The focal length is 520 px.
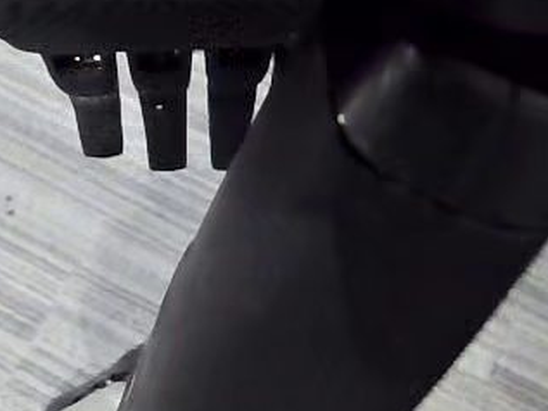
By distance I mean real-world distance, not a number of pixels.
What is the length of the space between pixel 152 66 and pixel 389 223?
2.68 inches

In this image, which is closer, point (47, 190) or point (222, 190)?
point (222, 190)

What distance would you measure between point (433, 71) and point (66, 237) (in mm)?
609

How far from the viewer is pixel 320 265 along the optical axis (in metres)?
0.07

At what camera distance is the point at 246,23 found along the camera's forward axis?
0.07m

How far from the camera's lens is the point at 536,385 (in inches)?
26.79

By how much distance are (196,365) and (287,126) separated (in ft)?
0.16

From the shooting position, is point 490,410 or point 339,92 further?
point 490,410

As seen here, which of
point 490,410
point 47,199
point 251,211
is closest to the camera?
point 251,211

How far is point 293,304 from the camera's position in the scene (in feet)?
0.26

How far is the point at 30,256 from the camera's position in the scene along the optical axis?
59.3cm

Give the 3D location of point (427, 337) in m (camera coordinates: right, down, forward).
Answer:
(0.021, 0.018, 0.077)

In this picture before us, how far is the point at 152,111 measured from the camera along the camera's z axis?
136 mm

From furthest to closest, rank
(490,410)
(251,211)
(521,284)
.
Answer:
(521,284)
(490,410)
(251,211)

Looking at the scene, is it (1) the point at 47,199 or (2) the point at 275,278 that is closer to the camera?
(2) the point at 275,278

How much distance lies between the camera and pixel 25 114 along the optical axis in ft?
2.08

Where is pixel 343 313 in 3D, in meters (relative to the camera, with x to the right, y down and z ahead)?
(0.009, 0.015, 0.076)

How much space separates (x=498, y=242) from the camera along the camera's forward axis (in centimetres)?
6.4

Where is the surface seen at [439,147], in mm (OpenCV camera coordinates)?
(18, -6, 59)

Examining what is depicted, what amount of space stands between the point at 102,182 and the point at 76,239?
7.7cm

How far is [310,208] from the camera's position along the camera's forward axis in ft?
0.23
